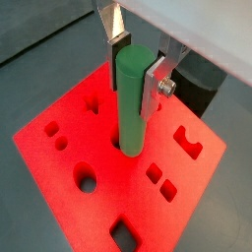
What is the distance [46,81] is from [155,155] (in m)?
0.259

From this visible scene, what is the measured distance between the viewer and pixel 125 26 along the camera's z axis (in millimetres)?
426

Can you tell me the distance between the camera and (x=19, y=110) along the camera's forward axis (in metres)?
0.295

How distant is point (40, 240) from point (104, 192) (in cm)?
10.9

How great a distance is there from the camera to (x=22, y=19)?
0.346 metres

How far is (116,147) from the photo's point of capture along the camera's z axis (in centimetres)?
26.5

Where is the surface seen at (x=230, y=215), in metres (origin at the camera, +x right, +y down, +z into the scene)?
(0.170, 0.104, 0.241)

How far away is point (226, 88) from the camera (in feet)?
1.167

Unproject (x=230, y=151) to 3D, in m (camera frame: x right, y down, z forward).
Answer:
(0.204, 0.034, 0.288)

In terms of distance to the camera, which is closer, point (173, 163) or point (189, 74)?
point (173, 163)

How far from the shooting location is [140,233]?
0.179 m

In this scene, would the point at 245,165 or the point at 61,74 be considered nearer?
the point at 245,165

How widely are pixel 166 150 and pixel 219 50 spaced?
17.2cm

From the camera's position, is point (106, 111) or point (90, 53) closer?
point (106, 111)

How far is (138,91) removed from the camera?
0.125 metres

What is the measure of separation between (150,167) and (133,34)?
0.301 metres

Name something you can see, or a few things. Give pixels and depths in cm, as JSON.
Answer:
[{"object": "red block", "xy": [59, 133], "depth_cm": 22.5}, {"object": "slim green cylinder peg", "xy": [131, 103], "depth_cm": 13.3}]

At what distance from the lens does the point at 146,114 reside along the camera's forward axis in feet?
0.422
